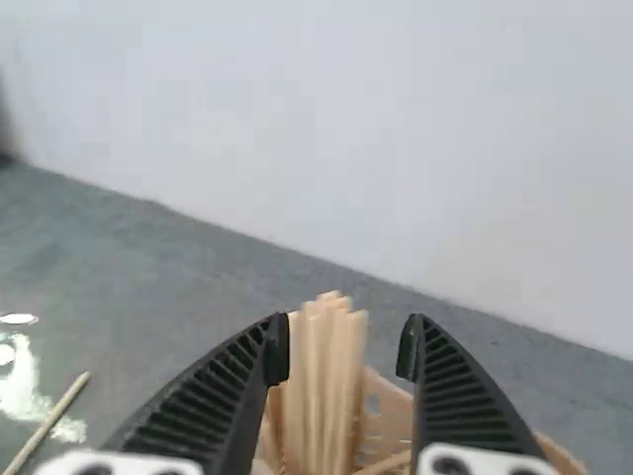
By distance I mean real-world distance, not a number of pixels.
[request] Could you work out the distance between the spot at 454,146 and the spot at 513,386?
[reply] 23.1 cm
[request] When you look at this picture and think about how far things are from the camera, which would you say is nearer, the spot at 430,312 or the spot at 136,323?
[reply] the spot at 136,323
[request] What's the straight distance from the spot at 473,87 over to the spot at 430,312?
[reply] 22.5 cm
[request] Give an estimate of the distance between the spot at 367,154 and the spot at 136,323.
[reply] 27.1 cm
